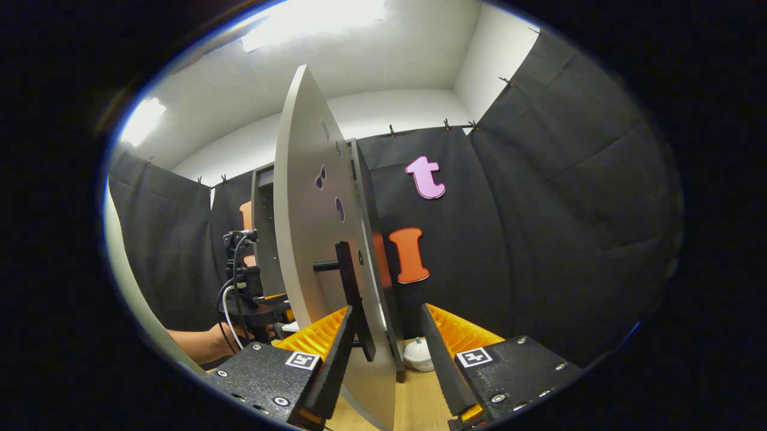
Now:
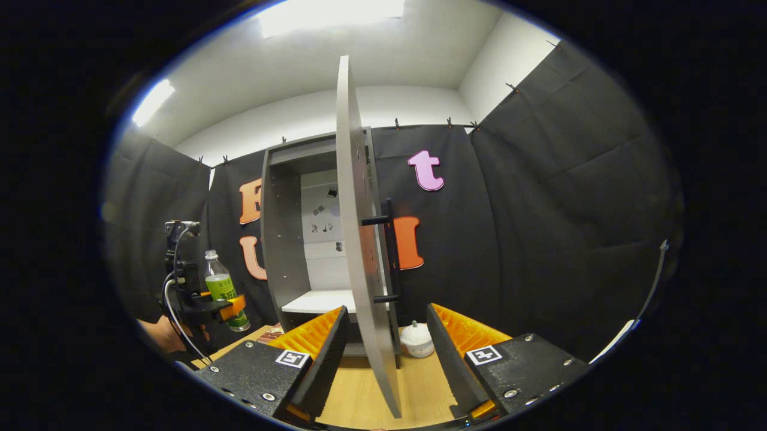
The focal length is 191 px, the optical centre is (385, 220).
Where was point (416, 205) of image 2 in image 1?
[418, 215]
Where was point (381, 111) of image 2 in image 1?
[377, 118]
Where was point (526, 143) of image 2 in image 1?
[528, 139]
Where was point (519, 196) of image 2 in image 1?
[525, 197]
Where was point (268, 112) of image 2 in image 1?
[264, 128]
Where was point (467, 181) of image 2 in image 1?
[470, 185]
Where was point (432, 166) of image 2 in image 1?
[432, 172]
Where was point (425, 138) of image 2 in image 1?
[422, 143]
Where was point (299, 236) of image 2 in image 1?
hidden
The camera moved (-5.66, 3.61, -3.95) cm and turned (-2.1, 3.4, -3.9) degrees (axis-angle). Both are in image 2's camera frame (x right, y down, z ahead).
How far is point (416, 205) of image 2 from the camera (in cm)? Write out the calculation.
Match in image 1: (418, 215)
Lens distortion: small
With the camera's turn undone = (418, 215) rotated by (2.1, -3.4, 3.9) degrees = (407, 210)
Disparity in x = 407 - 416 = -9 px, too small to triangulate
Estimated depth ≈ 100.5 cm
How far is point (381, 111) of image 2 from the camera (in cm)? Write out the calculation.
Match in image 1: (377, 118)
Lens distortion: too large to triangulate
Estimated depth ≈ 159.9 cm
